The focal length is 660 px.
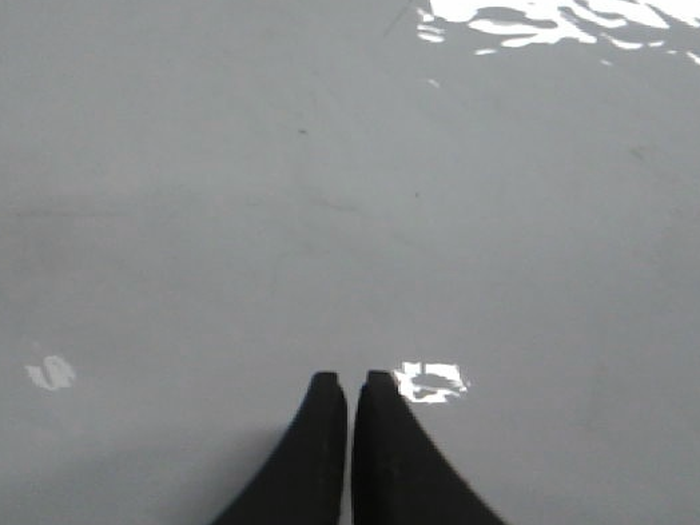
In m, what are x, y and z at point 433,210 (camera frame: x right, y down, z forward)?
(0.019, -0.012, 0.149)

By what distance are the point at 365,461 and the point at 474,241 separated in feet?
0.23

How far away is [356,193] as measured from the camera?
0.488ft

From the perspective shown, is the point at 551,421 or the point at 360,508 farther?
the point at 551,421

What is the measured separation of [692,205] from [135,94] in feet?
0.42

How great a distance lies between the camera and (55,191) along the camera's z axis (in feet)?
0.48

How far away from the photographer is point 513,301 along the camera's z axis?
0.15m

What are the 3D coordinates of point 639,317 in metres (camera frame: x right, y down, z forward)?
(0.064, 0.012, 0.147)

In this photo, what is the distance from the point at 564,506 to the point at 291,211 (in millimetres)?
87

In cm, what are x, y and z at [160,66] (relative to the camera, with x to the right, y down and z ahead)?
(-4.3, -4.5, 14.9)

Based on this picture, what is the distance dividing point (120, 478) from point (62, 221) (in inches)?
2.22

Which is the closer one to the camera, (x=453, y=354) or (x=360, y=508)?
(x=360, y=508)

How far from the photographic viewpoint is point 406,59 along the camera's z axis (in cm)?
15.0

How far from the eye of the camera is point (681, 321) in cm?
14.7

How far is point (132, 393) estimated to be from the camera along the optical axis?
142mm

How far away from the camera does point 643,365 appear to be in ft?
0.48

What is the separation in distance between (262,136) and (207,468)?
0.239ft

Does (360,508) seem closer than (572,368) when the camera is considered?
Yes

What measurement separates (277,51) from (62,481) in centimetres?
10.3

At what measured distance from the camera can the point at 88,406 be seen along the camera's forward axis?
0.14 metres

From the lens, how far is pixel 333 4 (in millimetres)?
150
